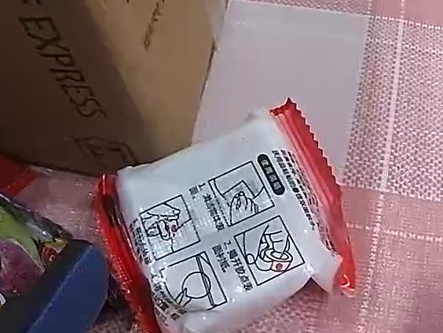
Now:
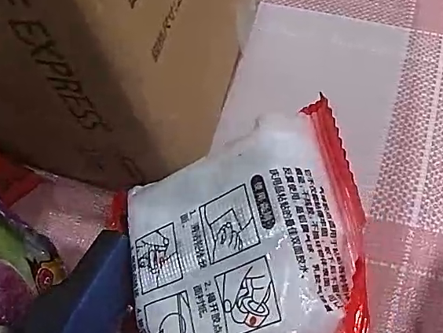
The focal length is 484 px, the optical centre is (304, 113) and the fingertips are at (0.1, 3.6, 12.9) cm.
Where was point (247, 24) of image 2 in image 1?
[219, 19]
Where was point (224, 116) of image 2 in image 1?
[204, 103]
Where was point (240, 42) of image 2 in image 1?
[214, 36]
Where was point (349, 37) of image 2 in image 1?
[314, 26]
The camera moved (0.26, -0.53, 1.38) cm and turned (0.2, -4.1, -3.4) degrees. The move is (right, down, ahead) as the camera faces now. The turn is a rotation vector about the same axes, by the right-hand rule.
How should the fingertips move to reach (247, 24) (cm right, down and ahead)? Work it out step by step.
In image 1: (219, 19)
Lens distortion: too large to triangulate
Estimated depth ≈ 16.3 cm
Right of the camera = (x - centre x) * depth / focal length = (247 - 304) * 16.3 / 484 = -1.9 cm
Down from the camera = (y - centre y) * depth / focal length = (24 - 113) * 16.3 / 484 = -3.0 cm
Offset = (right, down, depth) - fingertips = (-1.9, -3.0, 16.3) - (0.1, 3.6, 12.9) = (-2.0, -6.6, 3.4) cm
Between the fingers? no
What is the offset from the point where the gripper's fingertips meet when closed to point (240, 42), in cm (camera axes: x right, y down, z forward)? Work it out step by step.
In image 1: (214, 36)
Lens distortion: too large to triangulate
Estimated depth ≈ 15.8 cm
Right of the camera = (x - centre x) * depth / focal length = (240 - 304) * 15.8 / 484 = -2.1 cm
Down from the camera = (y - centre y) * depth / focal length = (42 - 113) * 15.8 / 484 = -2.3 cm
Offset = (right, down, depth) - fingertips = (-2.1, -2.3, 15.8) - (0.1, 3.6, 12.9) = (-2.2, -5.9, 2.9) cm
Between the fingers? no
